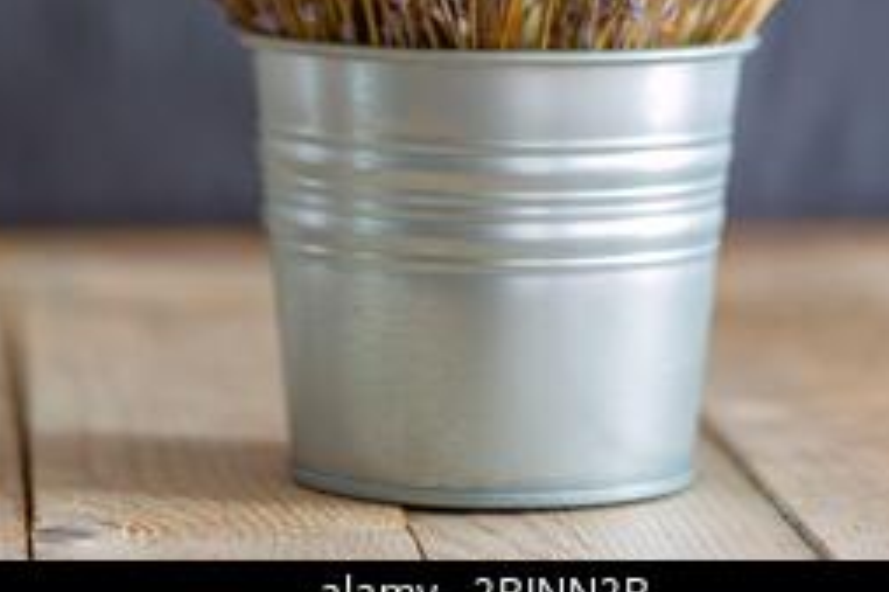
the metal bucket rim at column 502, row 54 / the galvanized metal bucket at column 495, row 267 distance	5.8cm
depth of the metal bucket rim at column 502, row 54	103.0cm
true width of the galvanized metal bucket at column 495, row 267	11.9cm
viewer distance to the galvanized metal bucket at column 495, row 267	104.1cm
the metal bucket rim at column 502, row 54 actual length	13.6cm
